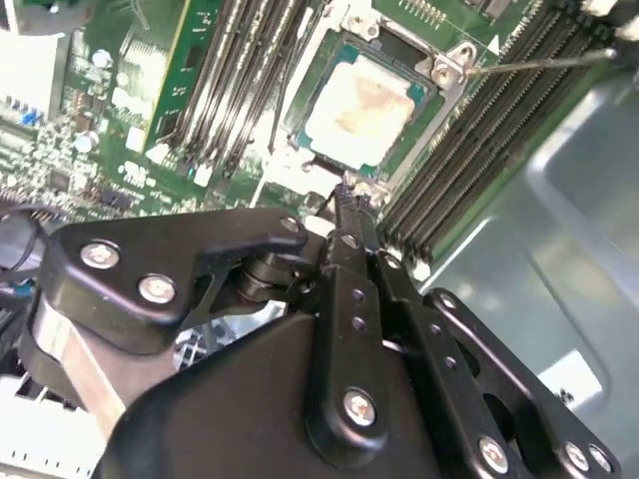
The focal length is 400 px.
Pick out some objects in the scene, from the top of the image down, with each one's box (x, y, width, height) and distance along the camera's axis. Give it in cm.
- green motherboard: [0, 0, 544, 221]; 17.1 cm
- green RAM module: [145, 0, 78, 150]; 15.6 cm

